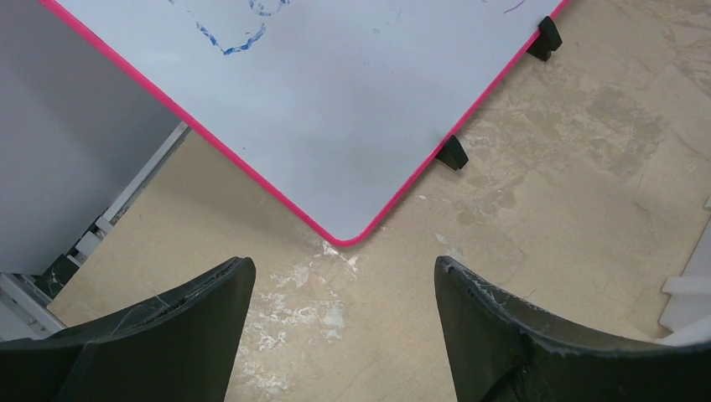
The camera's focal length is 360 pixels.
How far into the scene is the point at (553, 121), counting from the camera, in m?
Maybe 0.351 m.
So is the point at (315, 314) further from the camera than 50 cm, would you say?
no
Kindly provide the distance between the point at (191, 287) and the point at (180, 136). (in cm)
About 34.1 cm, straight-line.
